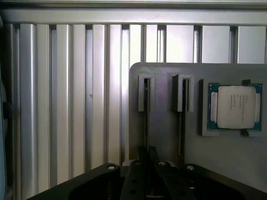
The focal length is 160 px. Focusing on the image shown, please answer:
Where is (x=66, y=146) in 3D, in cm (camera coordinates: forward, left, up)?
(18.5, 7.6, -5.1)

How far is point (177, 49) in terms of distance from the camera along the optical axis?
0.180m

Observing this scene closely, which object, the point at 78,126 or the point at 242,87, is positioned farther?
the point at 78,126

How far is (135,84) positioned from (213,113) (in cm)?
8.3

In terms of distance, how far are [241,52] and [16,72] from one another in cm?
25.3

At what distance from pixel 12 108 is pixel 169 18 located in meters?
0.192

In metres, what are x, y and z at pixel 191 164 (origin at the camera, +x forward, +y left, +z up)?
(0.105, -0.038, -0.040)

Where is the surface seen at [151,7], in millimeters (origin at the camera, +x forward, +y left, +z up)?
(182, -20, 105)

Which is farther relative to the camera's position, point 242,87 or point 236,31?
point 236,31

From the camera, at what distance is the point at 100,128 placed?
7.28 inches

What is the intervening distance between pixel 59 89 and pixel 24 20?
0.085m

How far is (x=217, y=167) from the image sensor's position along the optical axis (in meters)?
0.175

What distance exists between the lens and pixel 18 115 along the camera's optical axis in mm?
184

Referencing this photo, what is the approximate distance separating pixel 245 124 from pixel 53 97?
0.204 meters

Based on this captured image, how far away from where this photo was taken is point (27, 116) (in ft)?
0.603

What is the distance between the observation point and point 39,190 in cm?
18.6

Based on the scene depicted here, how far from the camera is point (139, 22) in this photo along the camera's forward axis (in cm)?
18.0

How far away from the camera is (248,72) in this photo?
171 millimetres

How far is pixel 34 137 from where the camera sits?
18.4 centimetres

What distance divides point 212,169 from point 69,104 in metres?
0.172

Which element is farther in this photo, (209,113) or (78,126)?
(78,126)
